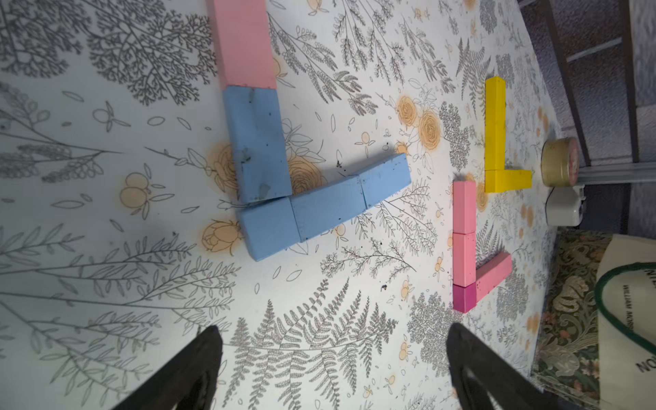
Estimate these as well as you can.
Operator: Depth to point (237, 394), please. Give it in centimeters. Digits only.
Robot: 14.4
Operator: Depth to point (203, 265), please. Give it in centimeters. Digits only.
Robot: 13.1
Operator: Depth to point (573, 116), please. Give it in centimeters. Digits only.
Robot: 56.1
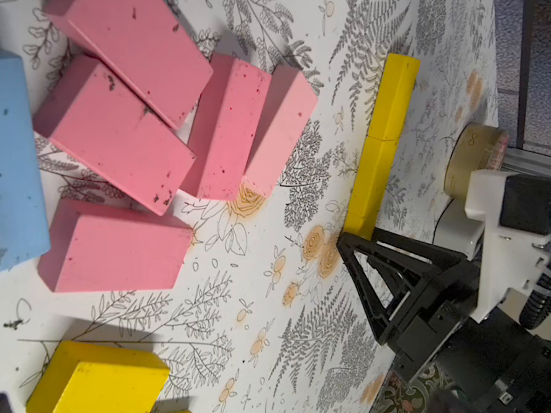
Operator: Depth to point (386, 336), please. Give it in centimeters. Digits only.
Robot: 32.2
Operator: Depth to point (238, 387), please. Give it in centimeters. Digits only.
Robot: 30.9
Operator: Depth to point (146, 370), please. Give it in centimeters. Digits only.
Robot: 19.5
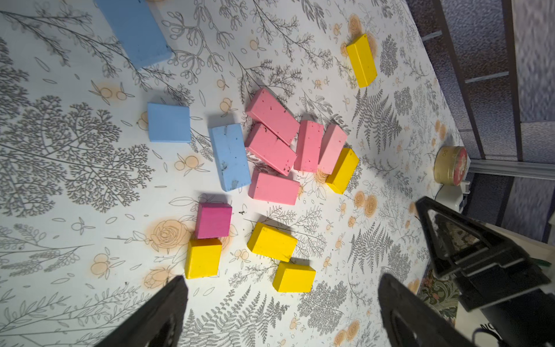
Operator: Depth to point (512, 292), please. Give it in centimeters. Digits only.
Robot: 15.8
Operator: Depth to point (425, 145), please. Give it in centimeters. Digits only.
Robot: 45.7
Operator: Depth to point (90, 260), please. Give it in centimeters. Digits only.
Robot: 15.8
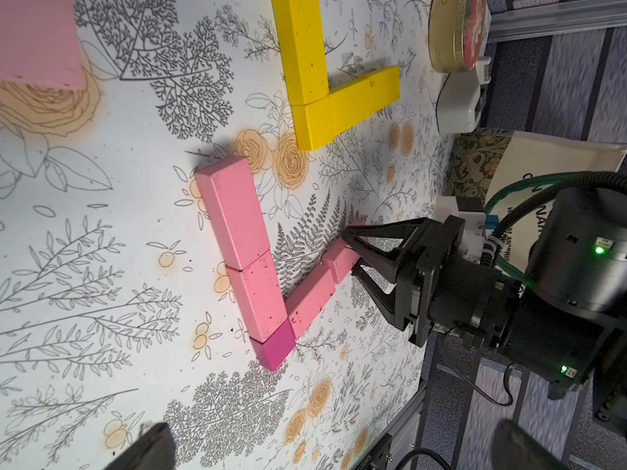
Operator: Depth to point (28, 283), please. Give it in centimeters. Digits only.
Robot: 13.7
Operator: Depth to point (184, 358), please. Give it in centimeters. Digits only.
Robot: 20.2
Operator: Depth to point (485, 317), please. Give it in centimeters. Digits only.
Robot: 23.2
